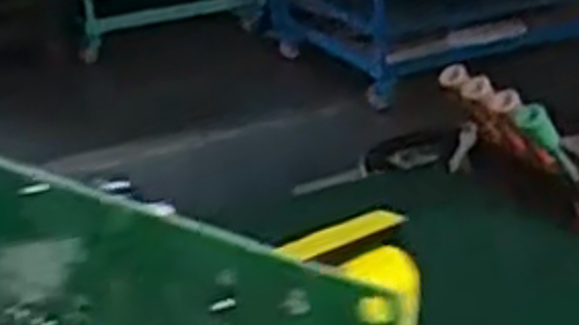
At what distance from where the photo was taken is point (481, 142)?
889 millimetres

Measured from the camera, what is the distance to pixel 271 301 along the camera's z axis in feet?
0.560

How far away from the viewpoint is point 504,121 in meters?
0.795

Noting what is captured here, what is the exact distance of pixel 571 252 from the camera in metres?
0.799

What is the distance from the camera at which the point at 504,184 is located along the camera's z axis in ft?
2.879
